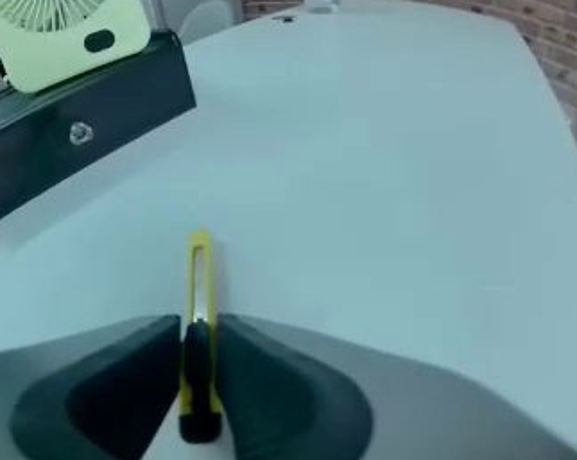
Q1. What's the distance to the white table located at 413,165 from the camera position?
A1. about 21 cm

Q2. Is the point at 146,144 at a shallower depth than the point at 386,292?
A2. no

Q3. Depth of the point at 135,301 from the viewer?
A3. about 13 cm

